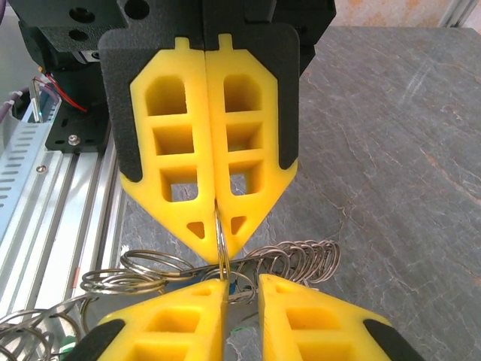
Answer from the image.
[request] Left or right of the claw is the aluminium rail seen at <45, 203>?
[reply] Left.
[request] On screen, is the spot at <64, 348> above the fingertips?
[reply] No.
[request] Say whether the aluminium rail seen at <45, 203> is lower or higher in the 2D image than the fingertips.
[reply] Higher.
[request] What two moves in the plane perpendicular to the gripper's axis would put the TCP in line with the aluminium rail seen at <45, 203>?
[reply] Left by 21.4 centimetres, down by 8.9 centimetres.
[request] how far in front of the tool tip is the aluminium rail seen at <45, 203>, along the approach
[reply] 20.2 centimetres.
